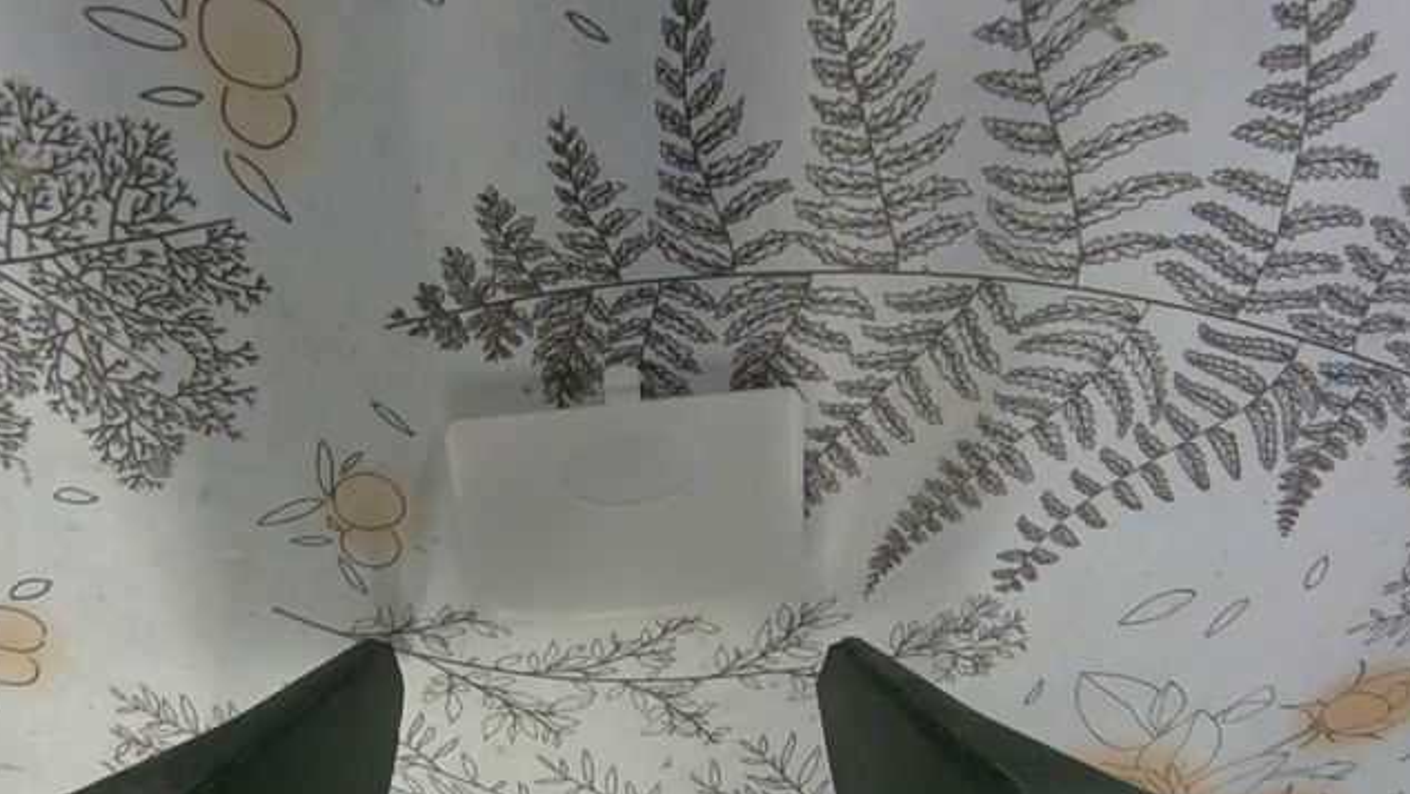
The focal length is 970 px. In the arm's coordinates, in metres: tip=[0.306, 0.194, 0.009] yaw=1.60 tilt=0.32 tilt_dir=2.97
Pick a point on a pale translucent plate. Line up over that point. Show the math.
Pale translucent plate: at (626, 499)
Going straight down, the gripper lands at: (606, 634)
Offset right in the image ≈ 0.004 m
Offset up in the image ≈ 0.027 m
Image right, in the arm's axes = (cos(yaw), sin(yaw)) = (cos(1.60), sin(1.60)) = (-0.029, 1.000)
Image up, in the arm's axes = (-sin(yaw), cos(yaw)) = (-1.000, -0.029)
Move = offset right · image right + offset up · image up = 0.004 · (-0.029, 1.000) + 0.027 · (-1.000, -0.029) = (-0.027, 0.003) m
Goal = tip + move = (0.306, 0.194) + (-0.027, 0.003) = (0.279, 0.197) m
Distance to move = √((-0.027)² + 0.003²) = 0.027 m
Lined up before the move (within 0.02 m)? 0.027 ≥ 0.02, so no
